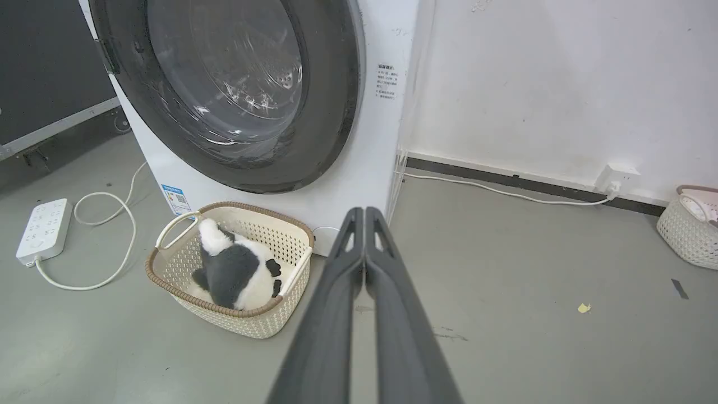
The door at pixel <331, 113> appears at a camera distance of 0.405 meters.
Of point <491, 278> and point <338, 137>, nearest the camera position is point <338, 137>.
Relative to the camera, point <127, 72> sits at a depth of 0.493 meters.
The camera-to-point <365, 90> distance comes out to 0.411 meters.
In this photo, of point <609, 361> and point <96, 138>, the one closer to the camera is point <609, 361>.
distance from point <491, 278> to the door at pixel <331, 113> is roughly 0.592 meters
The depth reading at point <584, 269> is 0.736 meters.
